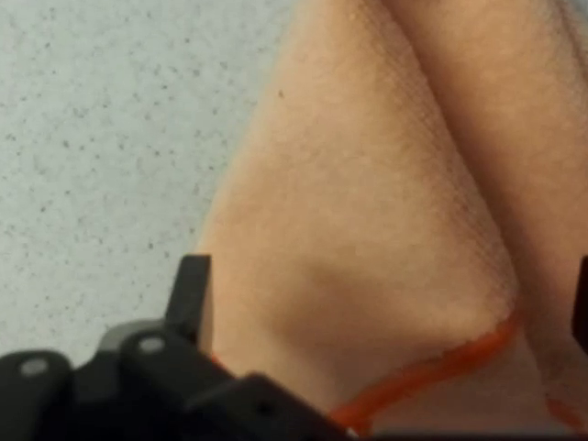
Along the camera's viewing axis, the point at column 360, row 270 is 7.2 in out.
The camera is separated from the point at column 98, row 258 by 9.6 in.
Comparing the point at column 363, row 93 and the point at column 131, row 307, the more distant object is the point at column 131, row 307.
The depth of the point at column 563, row 109 is 6.7 in.
The straight-line distance between the point at column 98, row 258 and the point at column 363, row 93 is 5.0 in.
